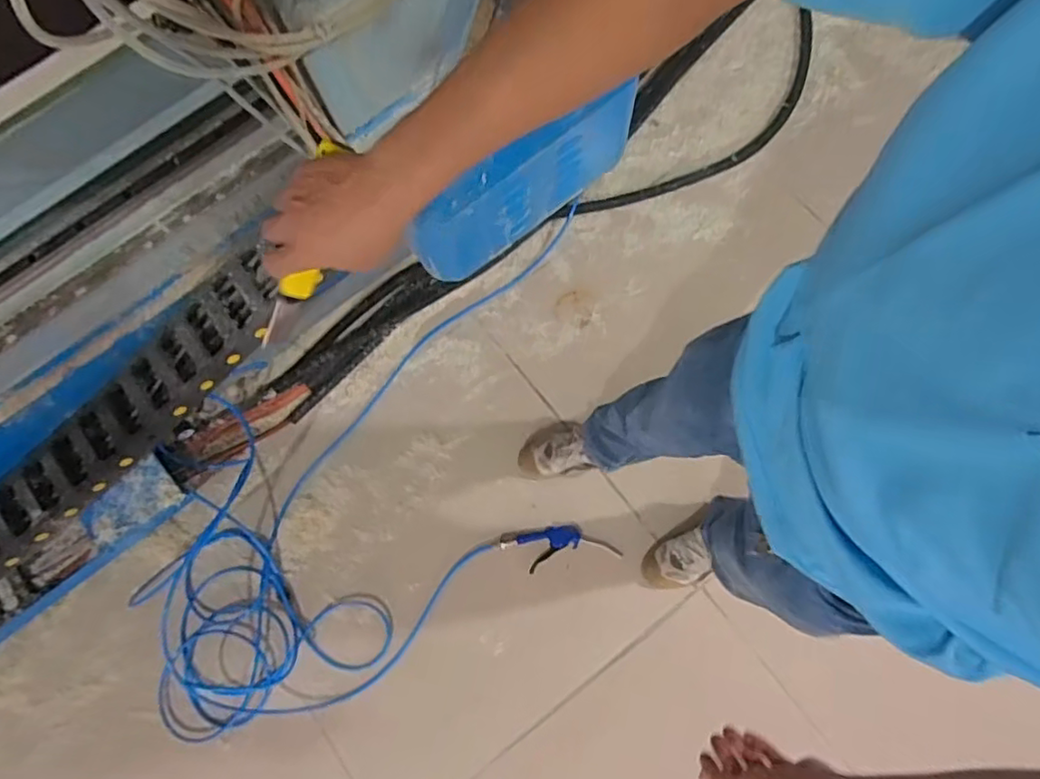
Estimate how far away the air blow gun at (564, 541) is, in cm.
137.5
